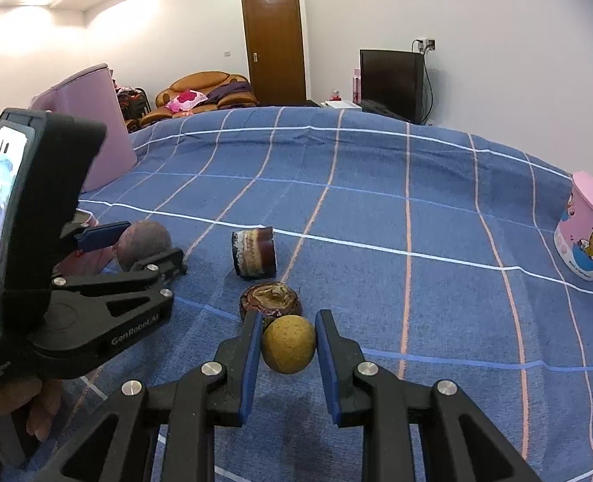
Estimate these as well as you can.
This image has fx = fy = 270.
- the brown fruit @ (270, 300) range from camera: 0.150 m.
- the spot at pixel (406, 49) vs the small yellow fruit @ (288, 350) farther: The spot at pixel (406, 49).
- the spot at pixel (244, 64) depth: 3.415 m.
- range the brown fruit @ (270, 300) to the spot at pixel (244, 64): 4.354 m.
- range to the spot at pixel (485, 269): 0.180 m.
